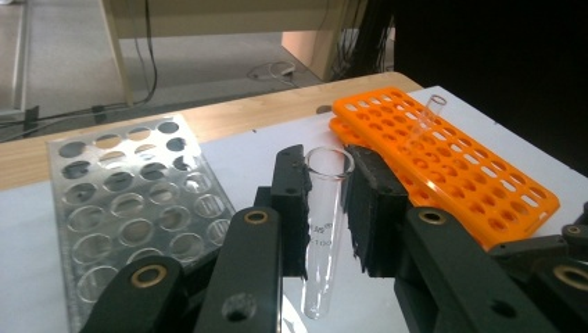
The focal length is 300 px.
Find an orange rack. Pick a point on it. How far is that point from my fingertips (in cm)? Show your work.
Where the fingertips would meet: pixel (319, 186), depth ≈ 11.4 cm
Orange rack: pixel (450, 160), depth ≈ 32.9 cm
Ahead = object depth - fingertip depth = 32.9 - 11.4 = 21.5 cm
Right of the fingertips ≈ 16.2 cm
Down from the fingertips ≈ -1.5 cm
Distance = √(ahead² + right² + down²) = √(21.5² + 16.2² + (-1.5)²) = 27.0 cm
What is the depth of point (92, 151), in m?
0.23
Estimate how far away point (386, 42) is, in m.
1.44
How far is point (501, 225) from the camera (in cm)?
27.2
